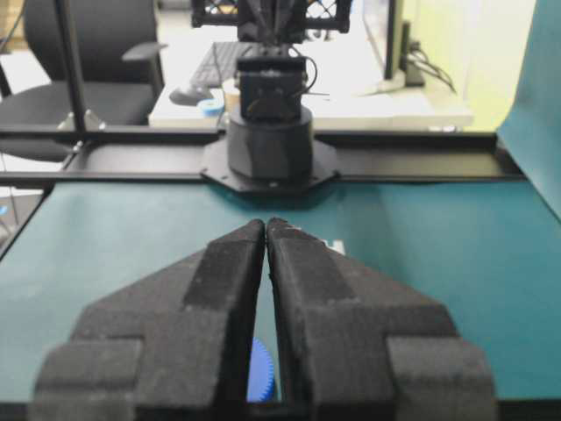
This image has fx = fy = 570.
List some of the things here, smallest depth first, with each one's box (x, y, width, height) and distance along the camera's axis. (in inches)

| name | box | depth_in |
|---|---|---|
| blue tape roll | [197, 98, 27, 19] | 39.4 |
| black computer mouse | [169, 85, 44, 21] | 41.8 |
| computer monitor | [364, 0, 40, 80] | 45.5 |
| black office chair | [0, 0, 163, 161] | 70.0 |

